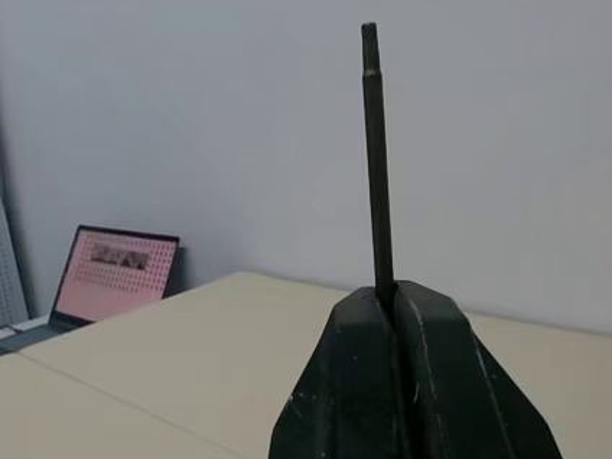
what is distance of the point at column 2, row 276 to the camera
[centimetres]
133.7 centimeters

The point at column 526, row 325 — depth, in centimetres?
63.6 centimeters

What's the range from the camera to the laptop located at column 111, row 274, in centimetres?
105.2 centimeters

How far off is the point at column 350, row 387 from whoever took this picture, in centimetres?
6.7 centimeters

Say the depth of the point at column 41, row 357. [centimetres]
67.8 centimeters

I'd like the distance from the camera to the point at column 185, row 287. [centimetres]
100.9 centimeters

